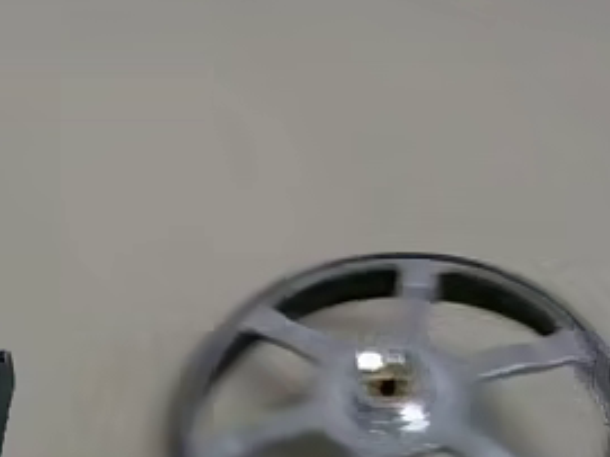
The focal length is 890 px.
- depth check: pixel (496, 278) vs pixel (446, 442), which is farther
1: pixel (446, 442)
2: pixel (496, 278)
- 2: pixel (496, 278)
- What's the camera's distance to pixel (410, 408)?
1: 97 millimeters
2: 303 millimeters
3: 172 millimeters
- 3: 172 millimeters
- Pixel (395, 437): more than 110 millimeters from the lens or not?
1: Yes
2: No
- 1: Yes
